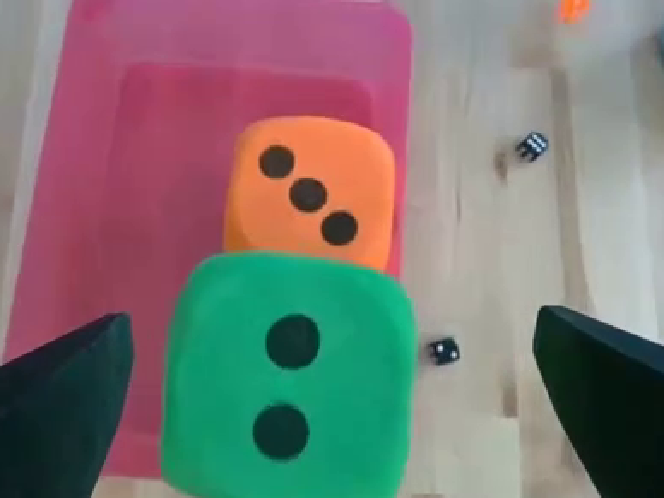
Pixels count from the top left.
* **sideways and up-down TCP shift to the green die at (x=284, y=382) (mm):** 13 left and 43 down
